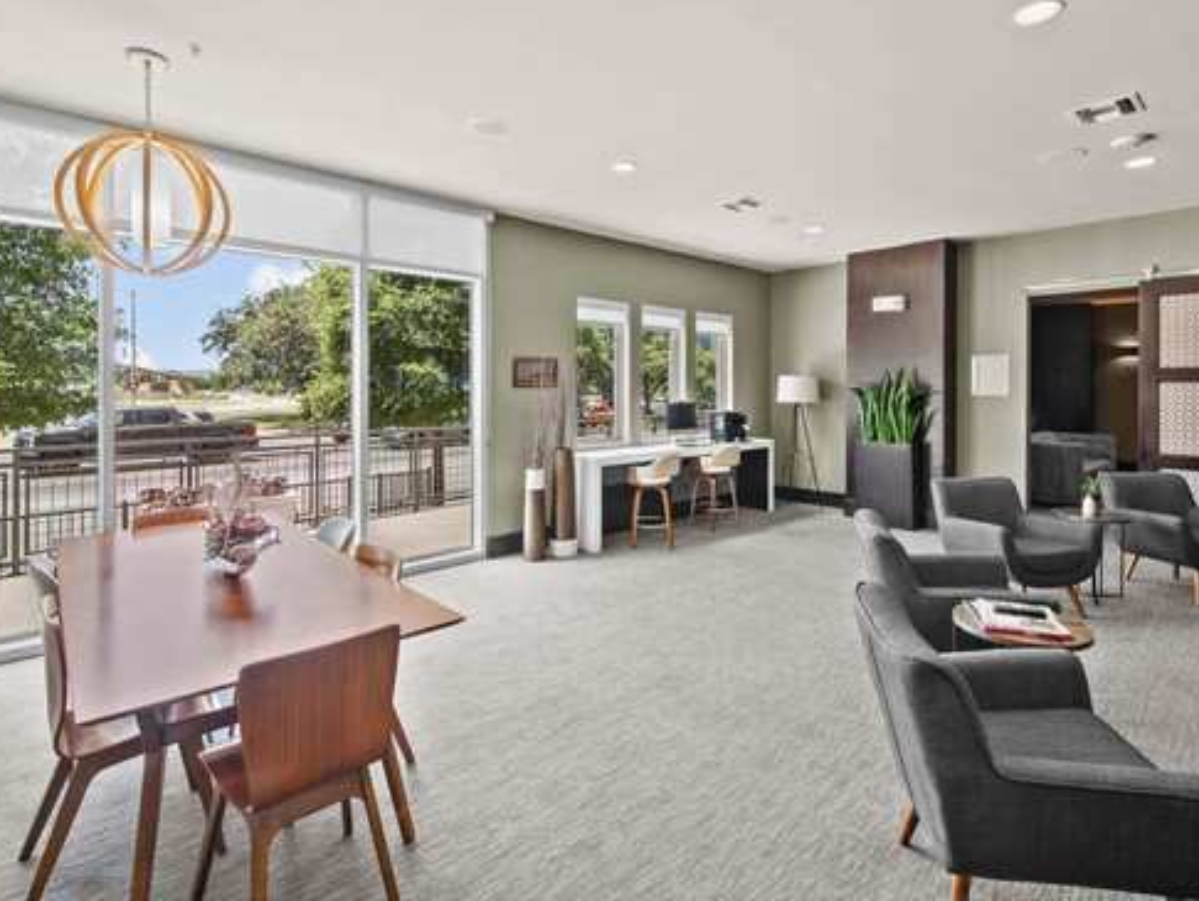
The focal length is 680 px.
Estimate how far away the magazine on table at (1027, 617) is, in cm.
255.1
